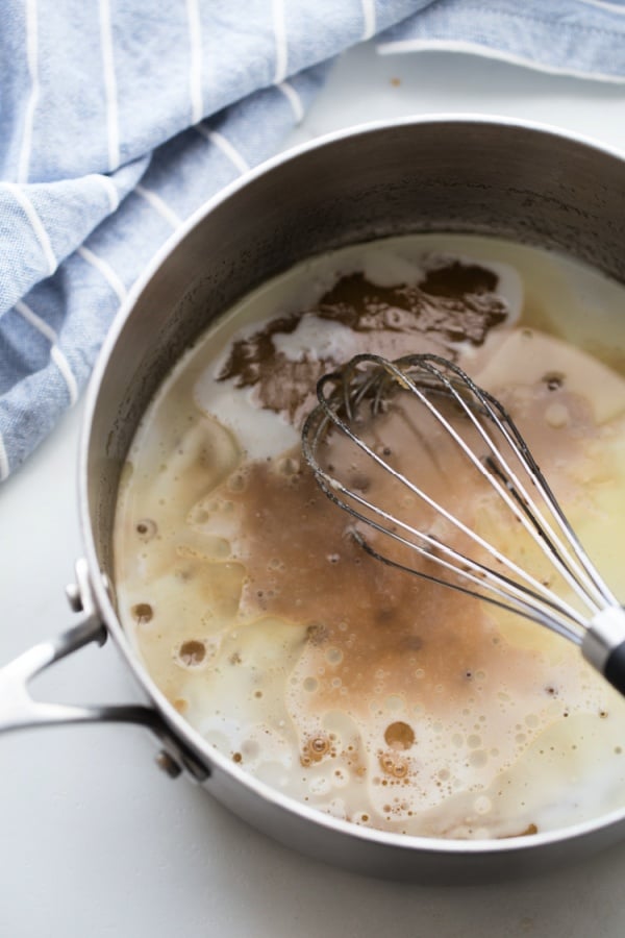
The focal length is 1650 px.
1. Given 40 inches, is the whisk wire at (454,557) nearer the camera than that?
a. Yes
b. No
a
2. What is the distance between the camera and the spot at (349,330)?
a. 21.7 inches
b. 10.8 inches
a
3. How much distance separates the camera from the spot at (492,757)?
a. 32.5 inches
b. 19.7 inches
b
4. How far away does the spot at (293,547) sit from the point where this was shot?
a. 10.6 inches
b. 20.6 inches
b
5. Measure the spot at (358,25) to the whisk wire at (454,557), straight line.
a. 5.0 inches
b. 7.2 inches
b
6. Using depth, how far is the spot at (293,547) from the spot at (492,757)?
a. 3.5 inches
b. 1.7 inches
a
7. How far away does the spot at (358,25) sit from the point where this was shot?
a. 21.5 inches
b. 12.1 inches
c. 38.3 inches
a
